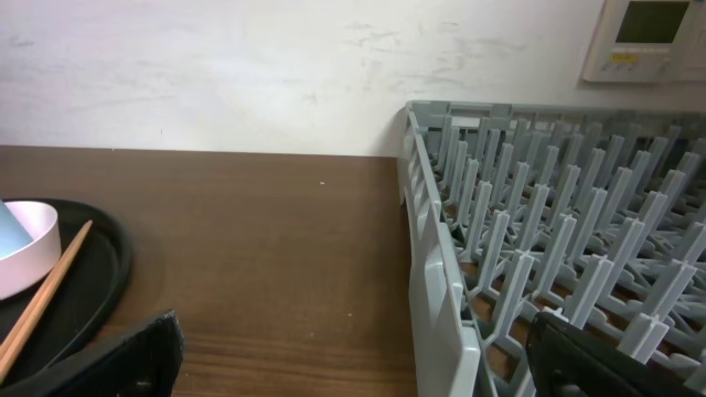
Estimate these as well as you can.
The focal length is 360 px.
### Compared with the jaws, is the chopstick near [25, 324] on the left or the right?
left

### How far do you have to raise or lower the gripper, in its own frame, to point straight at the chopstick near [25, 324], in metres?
0.137 down

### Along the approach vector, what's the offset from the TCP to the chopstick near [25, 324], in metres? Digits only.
0.140

